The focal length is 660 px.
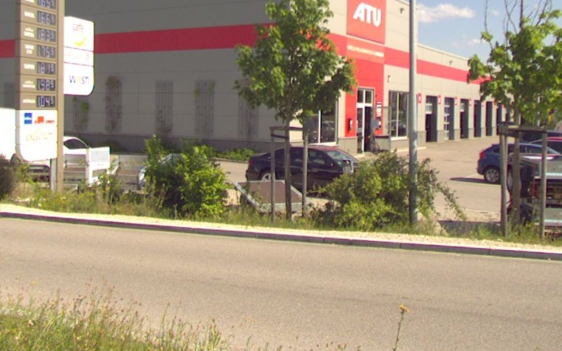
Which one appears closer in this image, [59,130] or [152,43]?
[59,130]

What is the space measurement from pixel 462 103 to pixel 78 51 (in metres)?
49.0

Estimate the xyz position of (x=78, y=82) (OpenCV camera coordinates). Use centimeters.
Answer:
(-508, -225, 1615)

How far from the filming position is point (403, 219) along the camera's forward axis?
498 inches

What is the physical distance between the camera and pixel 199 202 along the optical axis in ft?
42.1

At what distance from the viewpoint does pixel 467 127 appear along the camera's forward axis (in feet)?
198

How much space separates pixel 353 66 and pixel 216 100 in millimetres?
18215

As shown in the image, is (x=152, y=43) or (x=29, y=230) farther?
(x=152, y=43)

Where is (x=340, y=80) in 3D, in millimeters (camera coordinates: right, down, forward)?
(1117, -1735, 12305)

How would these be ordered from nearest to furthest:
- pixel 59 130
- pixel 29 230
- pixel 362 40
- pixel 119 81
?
1. pixel 29 230
2. pixel 59 130
3. pixel 119 81
4. pixel 362 40

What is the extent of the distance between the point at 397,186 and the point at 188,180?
4.13m

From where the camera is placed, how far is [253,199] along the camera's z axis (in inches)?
546

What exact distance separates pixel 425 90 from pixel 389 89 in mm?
10518

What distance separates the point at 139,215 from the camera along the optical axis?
12535mm

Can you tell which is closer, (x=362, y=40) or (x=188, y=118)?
(x=188, y=118)

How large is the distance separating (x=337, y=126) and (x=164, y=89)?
28.6 feet

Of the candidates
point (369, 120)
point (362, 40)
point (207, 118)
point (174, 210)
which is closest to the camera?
point (174, 210)

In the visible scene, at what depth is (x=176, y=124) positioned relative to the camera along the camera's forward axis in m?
31.2

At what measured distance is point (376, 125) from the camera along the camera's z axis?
36.8 metres

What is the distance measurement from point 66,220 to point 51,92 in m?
5.05

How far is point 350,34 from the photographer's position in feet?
110

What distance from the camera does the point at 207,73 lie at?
30.2 metres

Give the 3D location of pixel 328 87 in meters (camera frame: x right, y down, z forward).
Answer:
(0.91, -1.64, 12.46)
